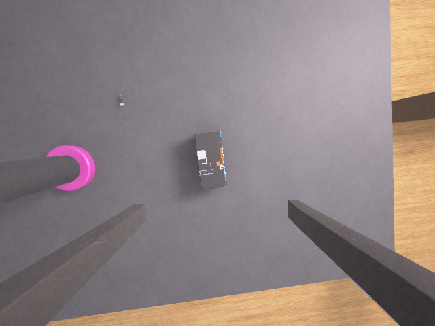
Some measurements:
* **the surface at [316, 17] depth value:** 41.2 cm.
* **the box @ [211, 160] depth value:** 38.5 cm.
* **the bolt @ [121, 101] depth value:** 40.3 cm.
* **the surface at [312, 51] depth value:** 41.8 cm.
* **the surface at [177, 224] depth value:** 44.1 cm.
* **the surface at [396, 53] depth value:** 123.2 cm.
